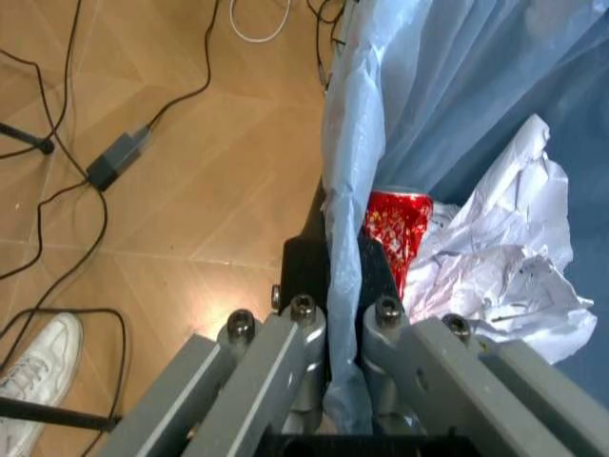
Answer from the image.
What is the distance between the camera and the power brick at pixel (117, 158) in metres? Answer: 0.794
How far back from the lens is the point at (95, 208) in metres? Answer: 0.785
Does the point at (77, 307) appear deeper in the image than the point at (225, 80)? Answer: No.
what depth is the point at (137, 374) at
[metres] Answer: 0.702
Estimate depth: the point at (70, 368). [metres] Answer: 0.669
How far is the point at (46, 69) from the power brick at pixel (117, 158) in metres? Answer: 0.329
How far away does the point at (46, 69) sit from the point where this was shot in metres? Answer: 0.868
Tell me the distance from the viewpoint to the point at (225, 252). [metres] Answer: 0.801
